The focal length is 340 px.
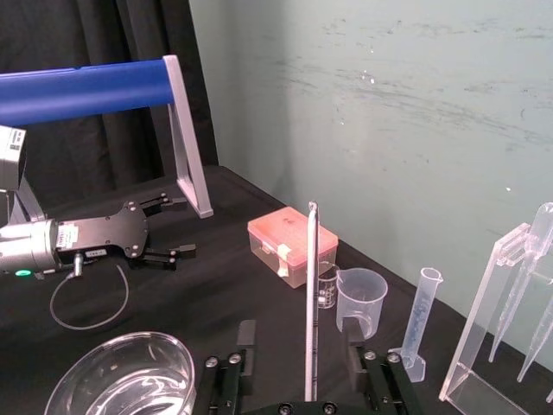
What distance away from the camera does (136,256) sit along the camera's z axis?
37.3 cm

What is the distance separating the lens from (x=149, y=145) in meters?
1.097

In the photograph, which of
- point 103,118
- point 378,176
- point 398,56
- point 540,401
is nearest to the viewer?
point 540,401

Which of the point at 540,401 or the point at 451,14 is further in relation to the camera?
the point at 451,14

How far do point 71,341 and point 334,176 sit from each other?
0.715 meters

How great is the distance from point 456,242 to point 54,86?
756mm

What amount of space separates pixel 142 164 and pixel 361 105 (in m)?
0.716

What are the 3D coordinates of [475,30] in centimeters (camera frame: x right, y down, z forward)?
(31.2, -29.0, 53.6)

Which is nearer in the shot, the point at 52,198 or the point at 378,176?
the point at 378,176

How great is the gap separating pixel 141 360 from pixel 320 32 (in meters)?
0.791

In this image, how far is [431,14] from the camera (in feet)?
1.911

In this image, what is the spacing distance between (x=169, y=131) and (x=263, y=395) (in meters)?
0.769

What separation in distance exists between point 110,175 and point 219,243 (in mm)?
739

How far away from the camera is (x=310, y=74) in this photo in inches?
34.75

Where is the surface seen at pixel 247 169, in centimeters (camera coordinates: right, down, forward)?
(-12.8, -17.5, 135.7)

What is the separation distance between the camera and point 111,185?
44.89 inches

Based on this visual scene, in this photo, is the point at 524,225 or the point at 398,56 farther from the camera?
the point at 398,56

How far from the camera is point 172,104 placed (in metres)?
0.599

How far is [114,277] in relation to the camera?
0.508 m

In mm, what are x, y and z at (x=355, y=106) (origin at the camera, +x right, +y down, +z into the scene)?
(177, -248, 793)

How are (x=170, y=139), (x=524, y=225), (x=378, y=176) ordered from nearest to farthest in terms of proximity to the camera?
(x=524, y=225) < (x=378, y=176) < (x=170, y=139)

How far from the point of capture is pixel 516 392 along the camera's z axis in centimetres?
33.5

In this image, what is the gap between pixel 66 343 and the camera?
0.404 m
